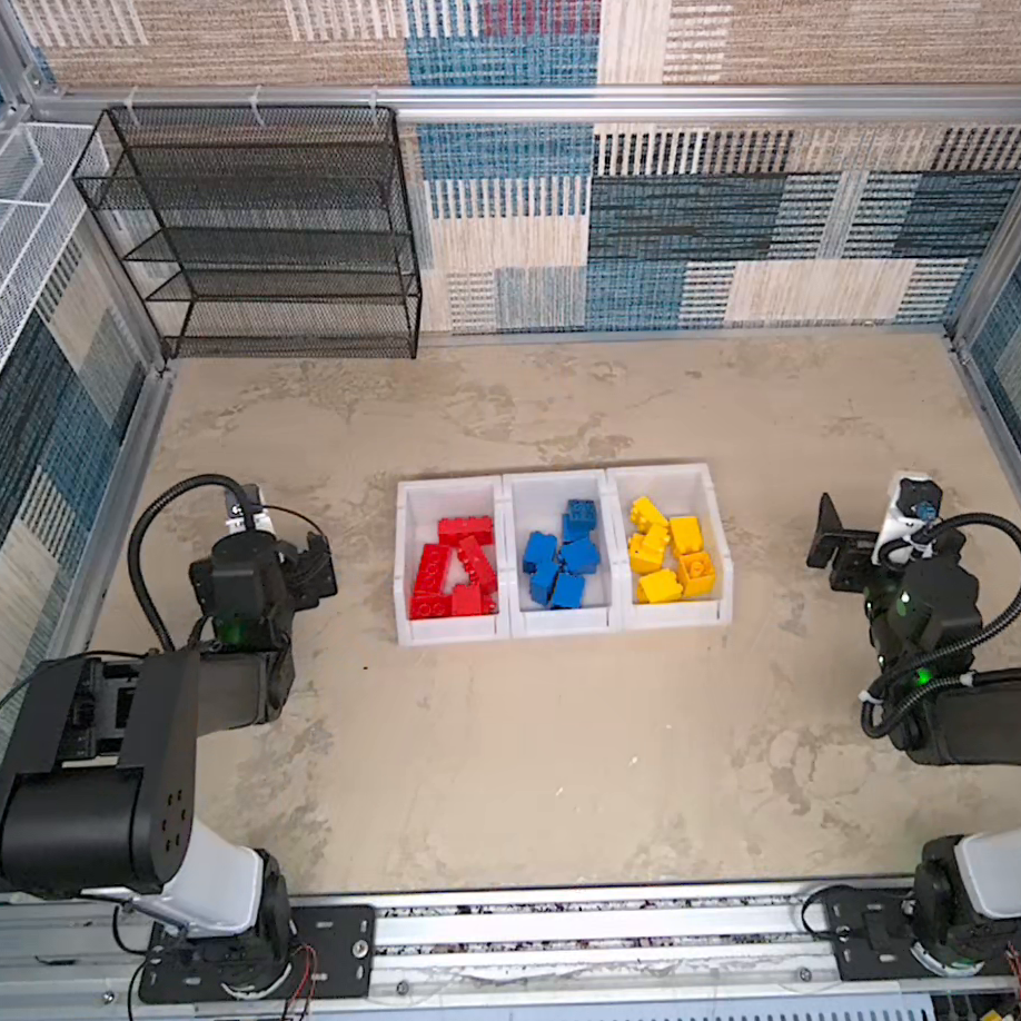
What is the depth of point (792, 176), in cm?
107.9
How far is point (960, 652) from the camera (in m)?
0.70
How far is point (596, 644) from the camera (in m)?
0.94
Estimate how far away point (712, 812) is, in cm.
82.5
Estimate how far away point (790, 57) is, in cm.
94.5
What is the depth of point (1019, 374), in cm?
114.9
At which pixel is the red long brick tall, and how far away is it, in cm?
(429, 600), 94.2 cm
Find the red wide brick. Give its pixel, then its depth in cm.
(453, 531), 99.5 cm
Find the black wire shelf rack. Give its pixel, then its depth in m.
(246, 231), 1.118 m
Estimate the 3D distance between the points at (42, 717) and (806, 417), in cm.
94.8
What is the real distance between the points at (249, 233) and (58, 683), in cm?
75.1
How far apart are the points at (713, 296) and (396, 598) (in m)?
0.64
